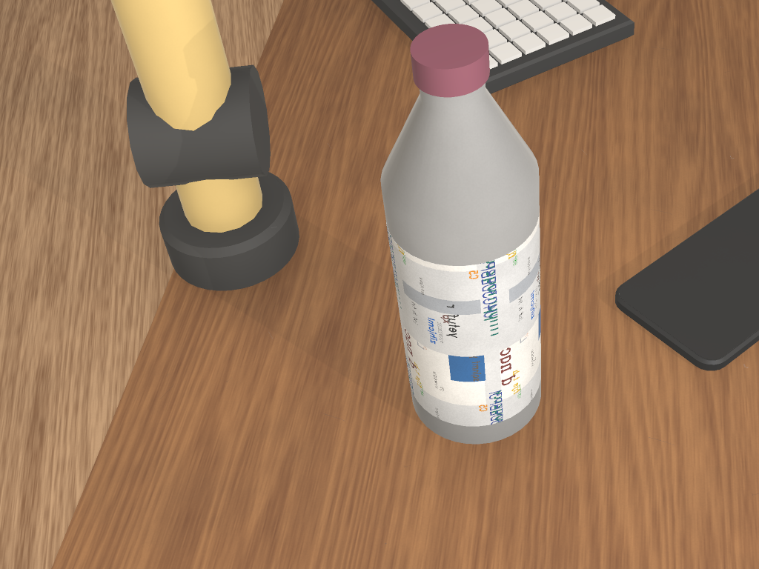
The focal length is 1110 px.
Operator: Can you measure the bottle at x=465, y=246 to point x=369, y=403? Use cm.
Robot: 15.3 cm
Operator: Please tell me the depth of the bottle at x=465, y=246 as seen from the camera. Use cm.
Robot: 45.4 cm
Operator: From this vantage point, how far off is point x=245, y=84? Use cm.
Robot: 57.8 cm
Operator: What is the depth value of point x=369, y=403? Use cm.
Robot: 57.9 cm
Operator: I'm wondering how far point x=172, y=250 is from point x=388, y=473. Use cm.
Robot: 18.9 cm
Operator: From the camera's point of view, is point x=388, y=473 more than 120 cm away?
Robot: No
